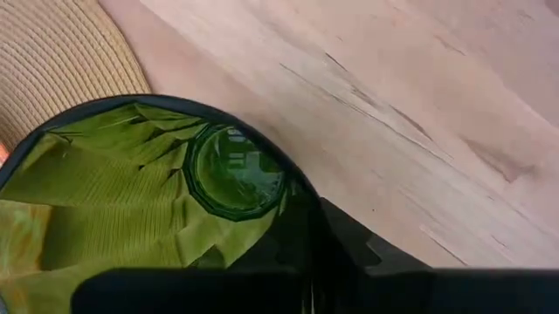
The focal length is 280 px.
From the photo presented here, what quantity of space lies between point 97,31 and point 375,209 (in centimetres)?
20.7

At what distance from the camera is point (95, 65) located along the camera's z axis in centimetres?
18.2

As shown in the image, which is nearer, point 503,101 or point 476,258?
point 503,101

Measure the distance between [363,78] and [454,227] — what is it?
105mm

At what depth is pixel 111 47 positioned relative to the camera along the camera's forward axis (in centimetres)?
17.8

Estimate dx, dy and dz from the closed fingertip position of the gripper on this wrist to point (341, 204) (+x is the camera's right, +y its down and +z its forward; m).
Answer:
(0.028, 0.010, 0.069)

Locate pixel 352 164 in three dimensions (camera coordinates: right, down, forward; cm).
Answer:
(4.4, 0.3, 17.2)

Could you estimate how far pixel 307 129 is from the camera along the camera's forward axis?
17.2 centimetres

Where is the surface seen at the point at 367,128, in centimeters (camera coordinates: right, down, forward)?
(5.1, -1.8, 16.6)

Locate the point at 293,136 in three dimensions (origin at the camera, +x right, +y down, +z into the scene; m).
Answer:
(0.008, -0.014, 0.174)

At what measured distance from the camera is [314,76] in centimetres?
16.5

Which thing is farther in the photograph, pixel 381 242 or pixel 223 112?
pixel 223 112

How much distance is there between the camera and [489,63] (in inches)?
5.87

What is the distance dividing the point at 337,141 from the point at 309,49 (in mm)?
56

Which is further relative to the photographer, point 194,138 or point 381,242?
point 194,138

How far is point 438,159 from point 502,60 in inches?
2.37

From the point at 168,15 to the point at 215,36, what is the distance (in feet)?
0.107

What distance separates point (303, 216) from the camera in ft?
0.280

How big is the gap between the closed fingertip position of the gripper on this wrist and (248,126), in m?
0.077

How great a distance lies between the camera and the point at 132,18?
0.175 meters

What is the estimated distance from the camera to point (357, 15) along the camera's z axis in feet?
0.507

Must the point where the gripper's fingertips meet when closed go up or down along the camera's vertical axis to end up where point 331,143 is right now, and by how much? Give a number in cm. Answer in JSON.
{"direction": "up", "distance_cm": 2.8}

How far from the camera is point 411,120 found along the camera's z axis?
0.161 m

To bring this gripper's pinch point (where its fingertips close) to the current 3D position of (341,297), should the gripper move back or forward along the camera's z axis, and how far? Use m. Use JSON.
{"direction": "back", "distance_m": 0.039}

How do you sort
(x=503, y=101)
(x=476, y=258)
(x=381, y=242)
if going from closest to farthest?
(x=381, y=242) → (x=503, y=101) → (x=476, y=258)

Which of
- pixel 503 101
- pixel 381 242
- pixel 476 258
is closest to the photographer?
pixel 381 242

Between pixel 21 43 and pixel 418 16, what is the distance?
0.249m
